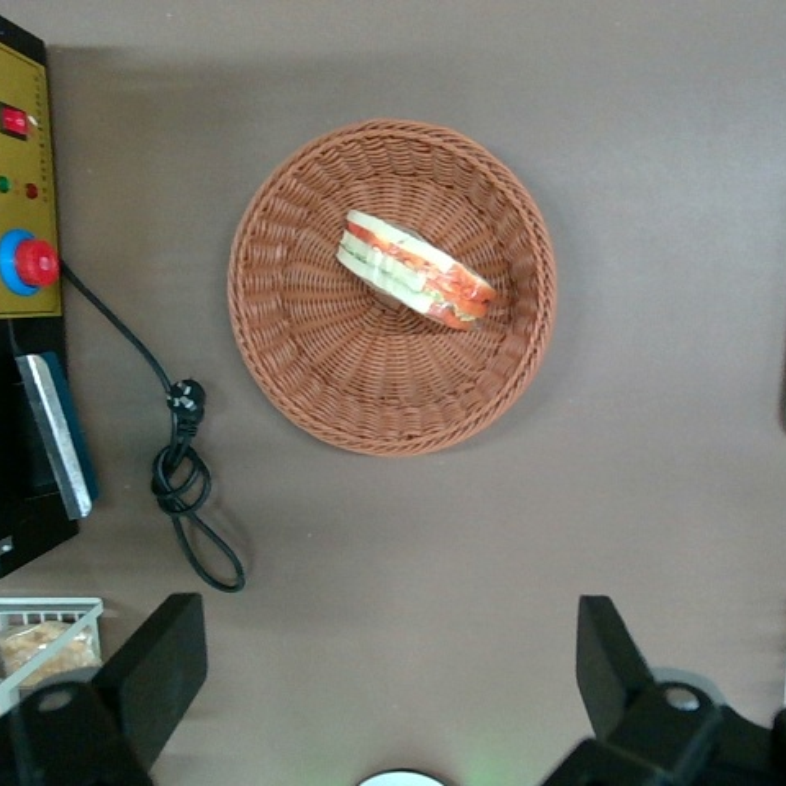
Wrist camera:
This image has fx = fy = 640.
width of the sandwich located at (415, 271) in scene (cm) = 5
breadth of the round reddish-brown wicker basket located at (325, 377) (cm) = 29
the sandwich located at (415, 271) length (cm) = 14
